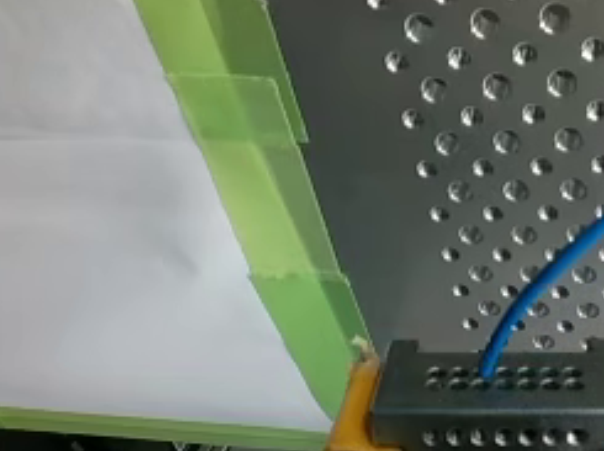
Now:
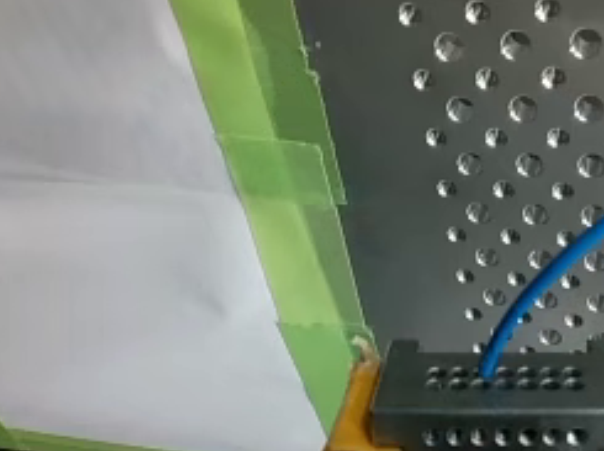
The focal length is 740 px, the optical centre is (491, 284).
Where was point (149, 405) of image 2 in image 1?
[129, 372]
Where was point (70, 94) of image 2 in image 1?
[10, 41]
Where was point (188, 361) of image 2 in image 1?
[163, 322]
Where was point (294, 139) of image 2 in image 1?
[247, 73]
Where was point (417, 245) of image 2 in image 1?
[386, 182]
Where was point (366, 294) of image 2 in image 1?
[337, 239]
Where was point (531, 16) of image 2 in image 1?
out of view
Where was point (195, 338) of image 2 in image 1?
[168, 298]
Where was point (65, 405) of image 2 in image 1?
[44, 377]
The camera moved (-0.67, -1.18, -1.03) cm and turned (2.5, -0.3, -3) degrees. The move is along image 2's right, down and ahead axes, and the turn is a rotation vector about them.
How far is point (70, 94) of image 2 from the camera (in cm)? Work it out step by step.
In image 1: (10, 41)
Lens distortion: small
Without the rotation = (10, 41) rotated by (-2.5, 0.3, 3) degrees = (34, 53)
Shift in y = 53 - 94 = -41 px
Pixels from centre = 53 - 284 = -231 px
Depth = (focal length * move down - pixels from centre * move ahead) / shift = (740 * (-1.18) - (-231) * (-1.03)) / (-41) = (-873.2 - 237.93) / (-41) = -1111.13 / (-41) = 27.1 cm
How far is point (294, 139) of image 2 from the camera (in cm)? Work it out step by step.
In image 1: (247, 73)
Lens distortion: small
Without the rotation = (247, 73) rotated by (-2.5, 0.3, 3) degrees = (264, 96)
Shift in y = 96 - 139 = -43 px
Pixels from centre = 96 - 284 = -188 px
Depth = (focal length * move down - pixels from centre * move ahead) / shift = (740 * (-1.18) - (-188) * (-1.03)) / (-43) = (-873.2 - 193.64) / (-43) = -1066.84 / (-43) = 24.8 cm
